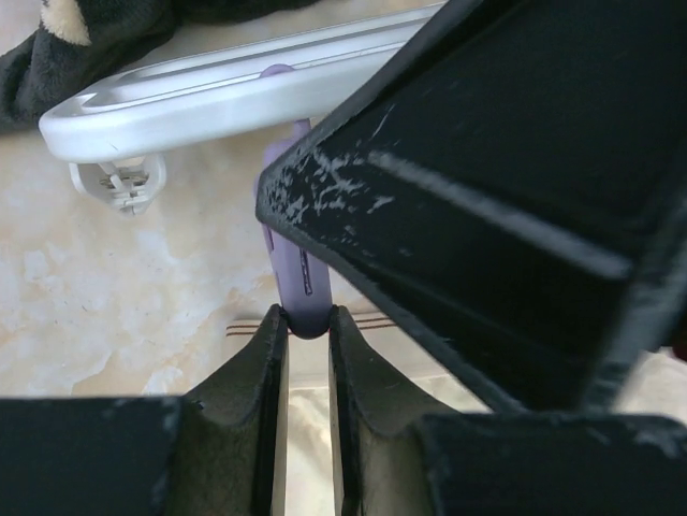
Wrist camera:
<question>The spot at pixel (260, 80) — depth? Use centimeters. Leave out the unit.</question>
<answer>11.8</answer>
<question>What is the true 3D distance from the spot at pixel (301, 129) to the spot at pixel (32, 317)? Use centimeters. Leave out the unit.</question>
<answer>20.1</answer>
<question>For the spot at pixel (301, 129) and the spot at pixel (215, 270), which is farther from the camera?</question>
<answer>spot at pixel (215, 270)</answer>
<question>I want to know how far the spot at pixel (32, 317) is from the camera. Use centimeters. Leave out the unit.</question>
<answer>23.5</answer>
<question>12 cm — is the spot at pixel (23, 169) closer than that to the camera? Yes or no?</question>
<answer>No.</answer>
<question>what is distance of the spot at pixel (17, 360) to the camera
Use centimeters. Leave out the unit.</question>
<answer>23.2</answer>
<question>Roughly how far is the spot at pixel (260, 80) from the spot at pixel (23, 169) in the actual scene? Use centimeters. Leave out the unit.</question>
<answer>20.4</answer>
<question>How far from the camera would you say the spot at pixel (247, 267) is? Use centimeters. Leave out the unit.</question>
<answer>24.1</answer>
